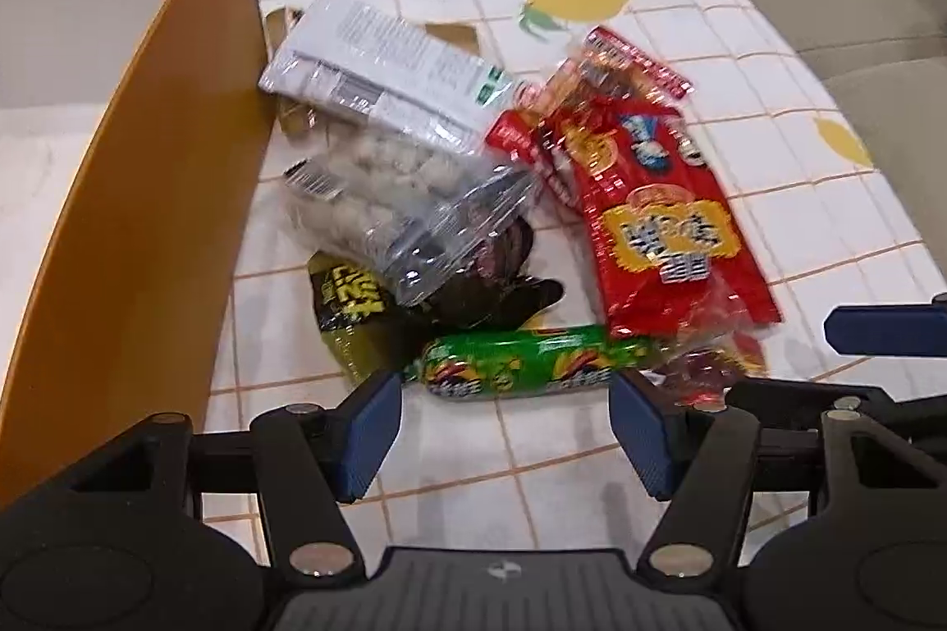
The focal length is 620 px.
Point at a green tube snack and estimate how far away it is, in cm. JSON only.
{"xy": [526, 366], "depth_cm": 20.6}
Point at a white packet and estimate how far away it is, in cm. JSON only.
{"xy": [378, 70], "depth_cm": 26.5}
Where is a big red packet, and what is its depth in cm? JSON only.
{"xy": [657, 214], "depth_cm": 23.9}
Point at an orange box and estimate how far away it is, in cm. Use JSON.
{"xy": [116, 214], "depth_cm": 13.7}
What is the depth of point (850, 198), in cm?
29.5
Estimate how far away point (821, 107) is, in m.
0.33
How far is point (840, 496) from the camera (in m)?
0.07
